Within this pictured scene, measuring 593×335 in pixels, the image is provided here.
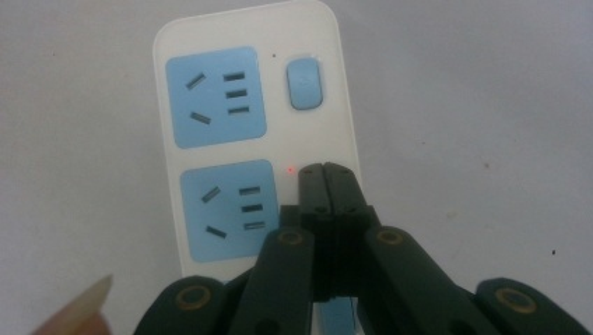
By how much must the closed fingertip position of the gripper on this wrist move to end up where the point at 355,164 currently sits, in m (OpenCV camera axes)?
(0.012, -0.008, -0.007)

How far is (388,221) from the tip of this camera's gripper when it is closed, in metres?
0.044

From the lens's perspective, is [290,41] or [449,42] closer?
[290,41]

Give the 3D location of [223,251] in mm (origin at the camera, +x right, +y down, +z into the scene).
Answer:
(-26, 30, 109)

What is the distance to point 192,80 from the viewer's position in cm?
11.0

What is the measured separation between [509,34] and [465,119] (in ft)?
0.142

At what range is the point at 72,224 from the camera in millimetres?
141

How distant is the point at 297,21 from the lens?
10.9cm

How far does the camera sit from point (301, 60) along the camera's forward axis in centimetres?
10.8

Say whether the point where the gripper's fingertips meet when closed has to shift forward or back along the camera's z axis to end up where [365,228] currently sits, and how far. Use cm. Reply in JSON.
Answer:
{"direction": "back", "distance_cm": 3.7}

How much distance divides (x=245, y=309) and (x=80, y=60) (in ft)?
0.488

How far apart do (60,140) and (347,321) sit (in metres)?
0.148

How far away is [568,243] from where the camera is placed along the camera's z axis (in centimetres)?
13.4

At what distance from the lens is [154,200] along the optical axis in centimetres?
14.0

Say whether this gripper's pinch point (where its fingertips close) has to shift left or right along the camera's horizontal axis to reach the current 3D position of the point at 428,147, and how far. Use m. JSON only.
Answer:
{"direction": "right", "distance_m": 0.051}

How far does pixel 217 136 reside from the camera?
0.359 feet

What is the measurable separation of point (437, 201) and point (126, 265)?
145 millimetres

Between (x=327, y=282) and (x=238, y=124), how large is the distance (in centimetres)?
6.1

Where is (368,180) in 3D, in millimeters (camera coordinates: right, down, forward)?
(33, 6, 137)

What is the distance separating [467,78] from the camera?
0.136 metres

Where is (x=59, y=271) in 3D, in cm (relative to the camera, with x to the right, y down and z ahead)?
(-11.1, 4.9, 14.1)

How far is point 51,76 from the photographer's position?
14.2 cm

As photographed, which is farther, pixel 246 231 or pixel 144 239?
pixel 144 239

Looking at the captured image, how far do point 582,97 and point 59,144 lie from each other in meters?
0.239

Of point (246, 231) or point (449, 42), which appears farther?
point (449, 42)
